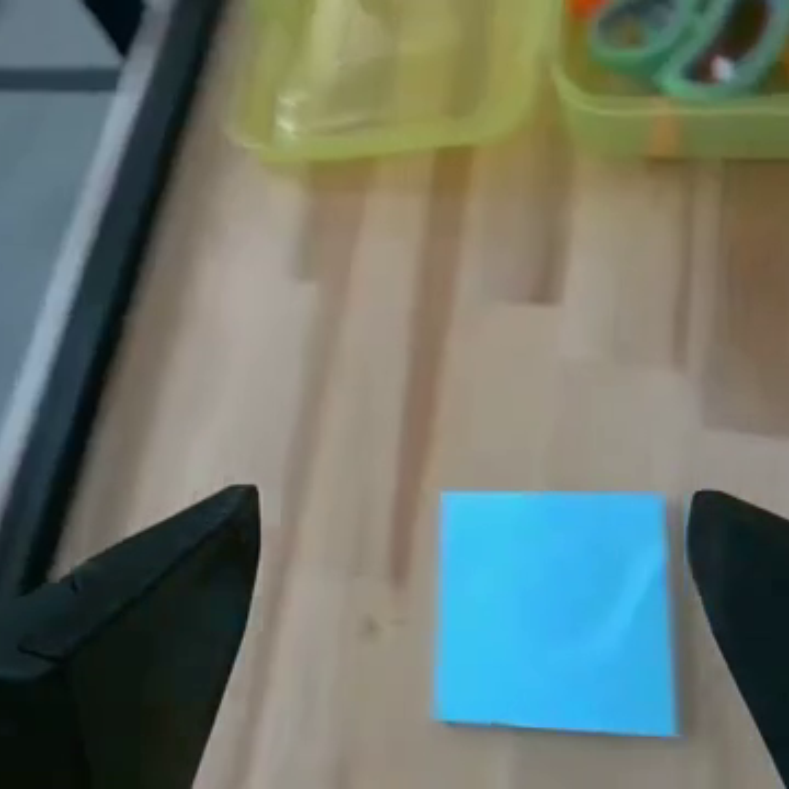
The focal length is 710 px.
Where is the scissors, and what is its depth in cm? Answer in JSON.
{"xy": [700, 47], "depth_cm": 28.4}
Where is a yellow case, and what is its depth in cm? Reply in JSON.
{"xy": [380, 77], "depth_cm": 32.3}
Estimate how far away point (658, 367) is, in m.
0.261
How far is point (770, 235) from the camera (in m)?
0.269
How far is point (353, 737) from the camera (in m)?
0.239
